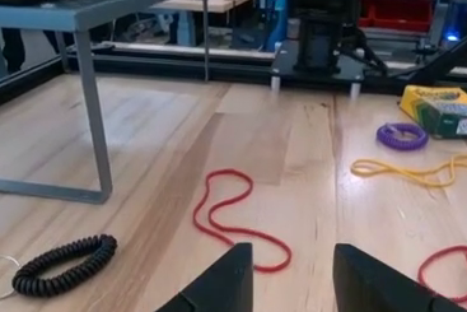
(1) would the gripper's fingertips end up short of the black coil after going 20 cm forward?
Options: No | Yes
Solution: No
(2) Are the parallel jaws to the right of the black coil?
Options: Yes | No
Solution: Yes
